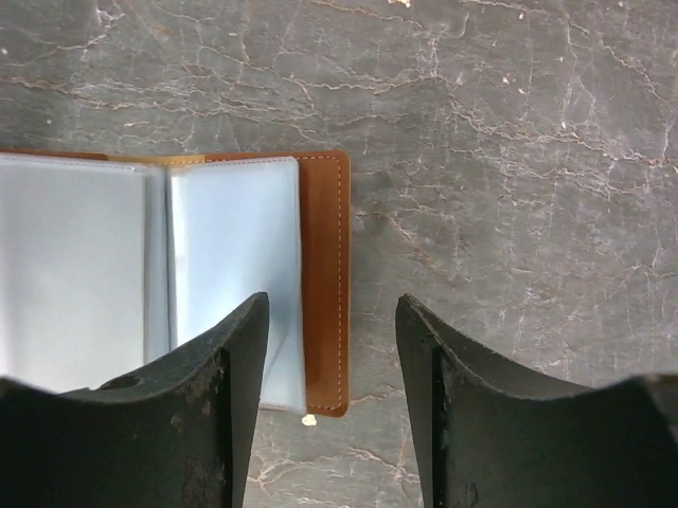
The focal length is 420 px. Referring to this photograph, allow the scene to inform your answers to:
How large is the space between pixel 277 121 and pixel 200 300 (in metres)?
0.084

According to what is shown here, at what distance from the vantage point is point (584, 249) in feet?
0.740

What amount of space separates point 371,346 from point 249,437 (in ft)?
0.308

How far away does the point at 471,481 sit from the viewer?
0.243ft

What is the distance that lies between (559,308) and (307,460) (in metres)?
0.155

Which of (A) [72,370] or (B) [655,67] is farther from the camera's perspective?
(B) [655,67]

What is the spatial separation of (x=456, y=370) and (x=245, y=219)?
0.102 meters

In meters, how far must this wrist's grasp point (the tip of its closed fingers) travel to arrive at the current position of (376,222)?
0.062

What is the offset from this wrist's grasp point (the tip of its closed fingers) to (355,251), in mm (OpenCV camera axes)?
(11, -20, 47)

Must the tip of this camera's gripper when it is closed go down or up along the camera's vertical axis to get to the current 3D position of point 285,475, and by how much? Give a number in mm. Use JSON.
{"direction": "down", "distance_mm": 88}

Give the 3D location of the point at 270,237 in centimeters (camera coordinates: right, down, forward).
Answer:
(-2.5, -0.7, 15.7)

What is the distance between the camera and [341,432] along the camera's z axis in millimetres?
202

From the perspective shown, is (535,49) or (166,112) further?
(535,49)

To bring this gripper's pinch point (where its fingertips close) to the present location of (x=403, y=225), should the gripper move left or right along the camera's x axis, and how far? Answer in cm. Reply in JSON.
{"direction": "right", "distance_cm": 3.4}

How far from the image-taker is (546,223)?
0.219 metres

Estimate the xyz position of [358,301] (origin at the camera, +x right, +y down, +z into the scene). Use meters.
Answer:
(0.010, 0.022, 0.198)

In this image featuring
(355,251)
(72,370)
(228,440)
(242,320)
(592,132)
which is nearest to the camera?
(228,440)

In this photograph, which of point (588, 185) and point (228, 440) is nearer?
point (228, 440)

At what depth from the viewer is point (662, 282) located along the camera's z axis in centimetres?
24.0

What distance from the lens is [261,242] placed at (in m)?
0.158

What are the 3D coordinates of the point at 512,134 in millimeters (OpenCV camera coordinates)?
(89, -62, 210)

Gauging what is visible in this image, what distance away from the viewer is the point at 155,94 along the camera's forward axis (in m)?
0.172

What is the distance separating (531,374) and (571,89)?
195 mm

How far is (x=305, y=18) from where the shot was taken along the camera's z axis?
0.183 metres

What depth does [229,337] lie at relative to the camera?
0.102 metres

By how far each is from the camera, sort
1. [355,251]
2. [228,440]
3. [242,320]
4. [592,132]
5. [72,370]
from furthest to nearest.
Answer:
[592,132] → [355,251] → [72,370] → [242,320] → [228,440]
